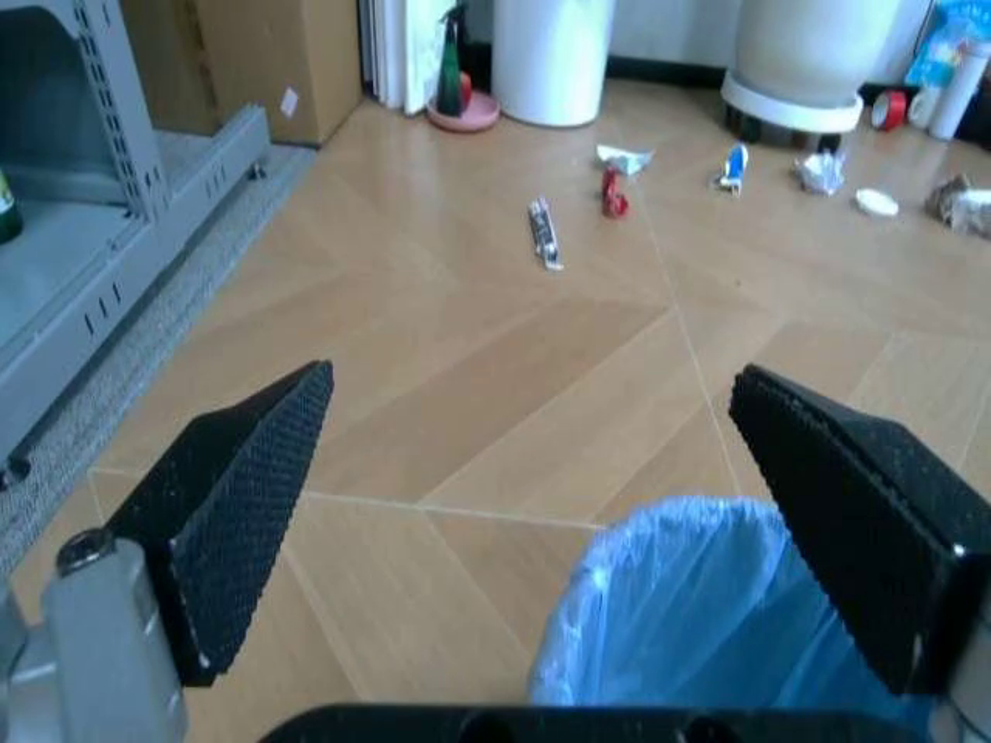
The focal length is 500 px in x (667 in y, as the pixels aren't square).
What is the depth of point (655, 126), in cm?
153.7
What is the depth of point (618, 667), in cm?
32.7
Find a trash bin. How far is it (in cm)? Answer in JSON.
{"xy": [548, 42], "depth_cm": 135.7}
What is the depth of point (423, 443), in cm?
64.4
